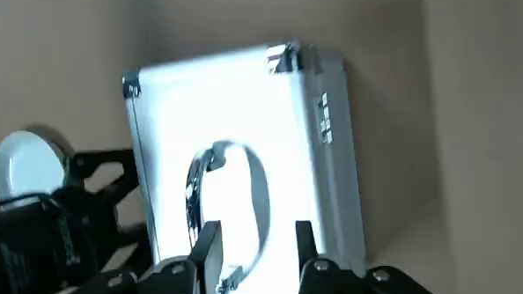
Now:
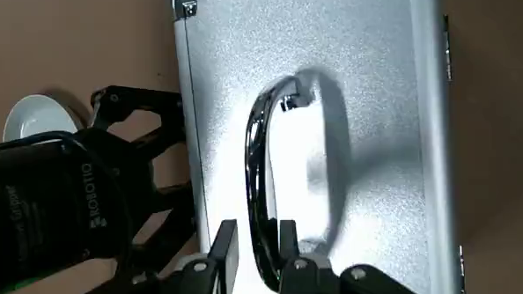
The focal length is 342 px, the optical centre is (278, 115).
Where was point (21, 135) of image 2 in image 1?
[10, 172]
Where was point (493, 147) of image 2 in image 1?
[398, 172]
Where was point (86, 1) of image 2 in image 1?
[61, 49]
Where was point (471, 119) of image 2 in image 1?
[380, 149]
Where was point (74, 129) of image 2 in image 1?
[58, 162]
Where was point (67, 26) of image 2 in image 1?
[45, 71]
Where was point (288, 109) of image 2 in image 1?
[209, 169]
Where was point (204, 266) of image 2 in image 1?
on the gripper
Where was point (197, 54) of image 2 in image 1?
[143, 125]
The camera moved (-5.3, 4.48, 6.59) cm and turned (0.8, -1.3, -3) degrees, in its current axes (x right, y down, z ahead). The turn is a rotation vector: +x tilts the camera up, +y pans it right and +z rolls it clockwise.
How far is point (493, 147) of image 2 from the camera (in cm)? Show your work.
Match in image 1: (398, 172)
Lens distortion: small
Without the rotation = (398, 172) rotated by (-0.8, 1.3, 3) degrees = (404, 184)
Parallax in x = 404 - 493 = -89 px
Pixels from centre = 404 - 278 = 126 px
Depth = (focal length · move right - pixels from centre · move ahead) / parallax = (342 · (-5.3) - 126 · 6.59) / (-89) = (-1812.6 - 830.34) / (-89) = -2642.94 / (-89) = 29.7 cm
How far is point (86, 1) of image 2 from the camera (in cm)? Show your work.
Match in image 1: (61, 49)
Lens distortion: small
Without the rotation = (61, 49) rotated by (-0.8, 1.3, 3) degrees = (76, 44)
Parallax in y = 44 - 1 = 43 px
Pixels from centre = 44 - 115 = -71 px
Depth = (focal length · move down - pixels from centre · move ahead) / parallax = (342 · 4.48 - (-71) · 6.59) / 43 = (1532.16 - (-467.89)) / 43 = 2000.05 / 43 = 46.5 cm
